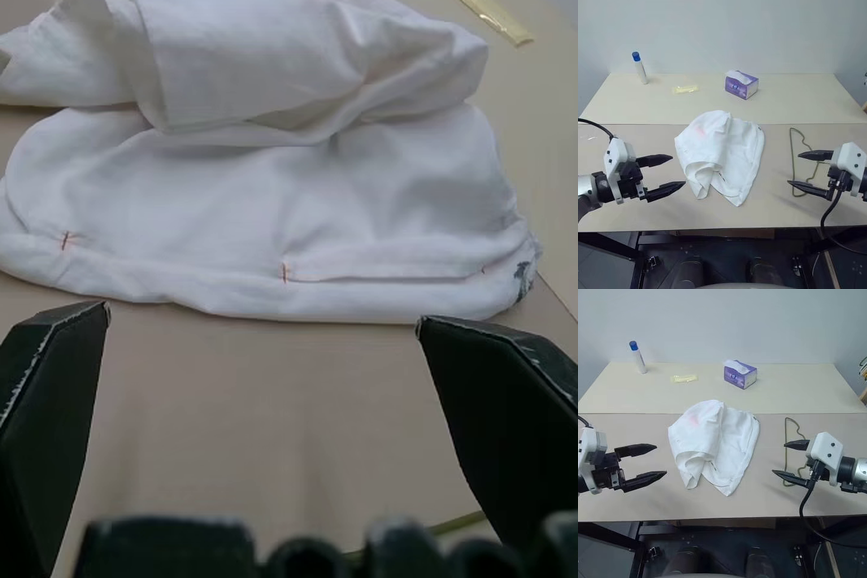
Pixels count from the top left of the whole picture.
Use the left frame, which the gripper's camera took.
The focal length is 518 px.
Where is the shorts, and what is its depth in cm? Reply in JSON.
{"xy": [249, 176], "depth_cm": 28.0}
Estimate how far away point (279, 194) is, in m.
0.28
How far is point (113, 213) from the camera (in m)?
0.24
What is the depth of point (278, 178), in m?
0.29
